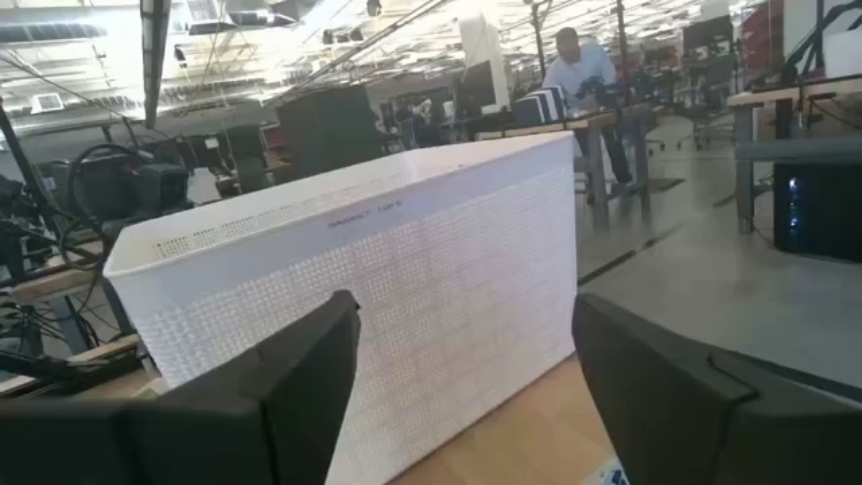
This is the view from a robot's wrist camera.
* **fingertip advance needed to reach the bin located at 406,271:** 0.185 m
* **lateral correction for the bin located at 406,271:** left
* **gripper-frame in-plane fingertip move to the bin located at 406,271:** left: 0.028 m, down: 0.071 m
